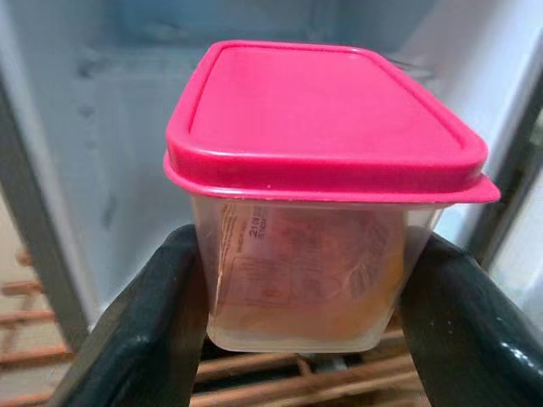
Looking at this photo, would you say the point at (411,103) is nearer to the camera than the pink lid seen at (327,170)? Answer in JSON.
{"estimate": false}
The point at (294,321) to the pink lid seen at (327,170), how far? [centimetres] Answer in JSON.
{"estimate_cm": 5.3}
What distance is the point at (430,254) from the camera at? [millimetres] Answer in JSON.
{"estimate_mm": 80}
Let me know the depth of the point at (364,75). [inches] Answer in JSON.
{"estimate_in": 4.2}
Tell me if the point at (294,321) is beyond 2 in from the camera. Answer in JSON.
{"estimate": true}
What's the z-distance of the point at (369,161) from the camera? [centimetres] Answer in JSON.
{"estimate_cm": 6.0}
